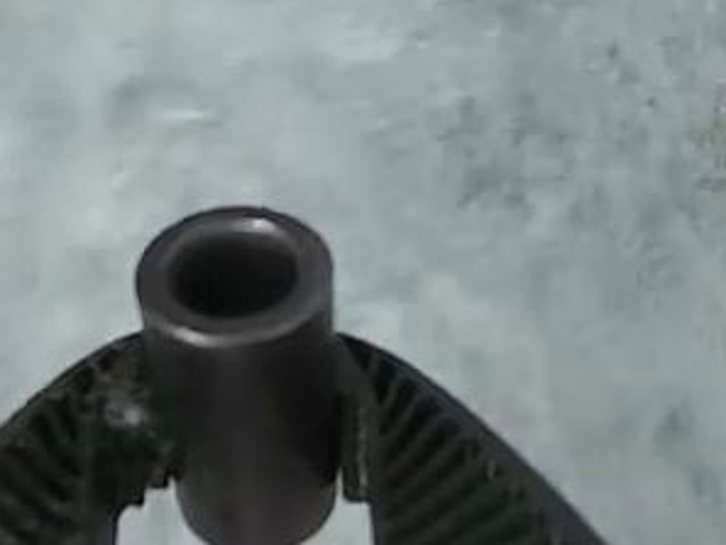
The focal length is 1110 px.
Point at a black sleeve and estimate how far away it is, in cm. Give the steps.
Pixel: (240, 365)
Edges: (151, 389), (339, 371)
Size in the image = sqrt((339 - 151)^2 + (389 - 371)^2) = 189 px
Actual size ≈ 1.9 cm
Distance = focal length * actual size / size in the image = 1110 * 1.9 / 189 = 11.2 cm
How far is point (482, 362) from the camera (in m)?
0.179
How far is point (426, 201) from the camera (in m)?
0.178
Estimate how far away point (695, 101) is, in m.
0.178
